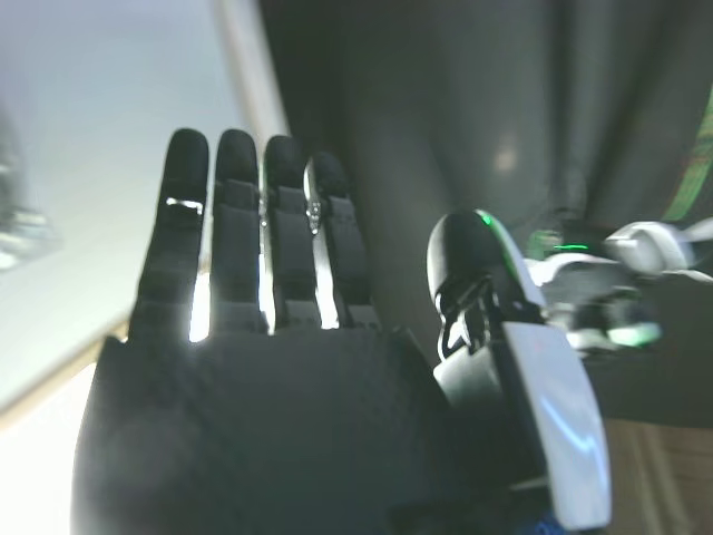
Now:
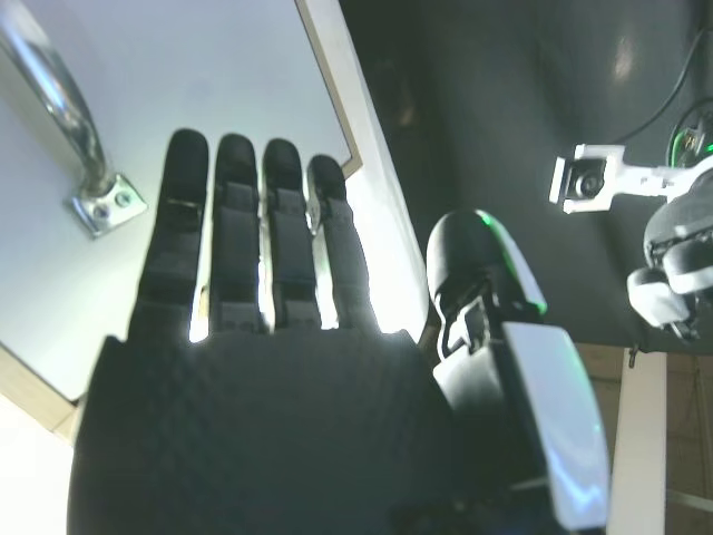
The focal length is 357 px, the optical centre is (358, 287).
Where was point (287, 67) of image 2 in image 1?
[222, 121]
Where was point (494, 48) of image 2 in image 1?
[405, 132]
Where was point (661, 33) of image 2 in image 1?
[532, 148]
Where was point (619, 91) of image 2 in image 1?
[501, 186]
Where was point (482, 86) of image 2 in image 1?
[393, 161]
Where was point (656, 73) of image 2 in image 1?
[528, 177]
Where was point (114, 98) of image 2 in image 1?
[41, 124]
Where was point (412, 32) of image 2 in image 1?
[338, 103]
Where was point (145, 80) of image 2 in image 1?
[77, 112]
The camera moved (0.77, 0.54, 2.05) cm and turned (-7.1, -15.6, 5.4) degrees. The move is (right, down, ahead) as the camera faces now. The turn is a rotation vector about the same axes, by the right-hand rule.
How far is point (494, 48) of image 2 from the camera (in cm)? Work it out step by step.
In image 1: (405, 132)
Lens distortion: too large to triangulate
Depth by eye ≈ 63.1 cm
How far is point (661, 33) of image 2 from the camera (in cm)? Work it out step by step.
In image 1: (532, 148)
Lens distortion: too large to triangulate
Depth by eye ≈ 51.0 cm
